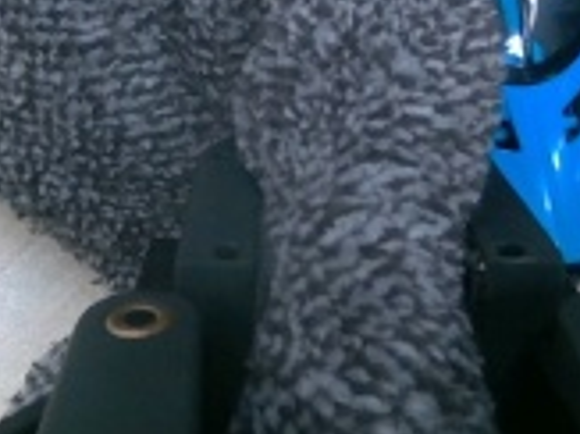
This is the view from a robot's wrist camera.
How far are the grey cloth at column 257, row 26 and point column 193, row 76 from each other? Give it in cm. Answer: I'd say 1.1 centimetres.
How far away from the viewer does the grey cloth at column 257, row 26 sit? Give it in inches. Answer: The depth is 3.4 inches.
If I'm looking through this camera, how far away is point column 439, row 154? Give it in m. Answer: I'd say 0.077 metres.
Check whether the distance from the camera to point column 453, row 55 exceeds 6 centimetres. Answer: Yes.
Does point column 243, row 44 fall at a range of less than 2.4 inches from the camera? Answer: No.
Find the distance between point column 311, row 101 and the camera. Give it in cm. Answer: Maybe 8.2 centimetres.
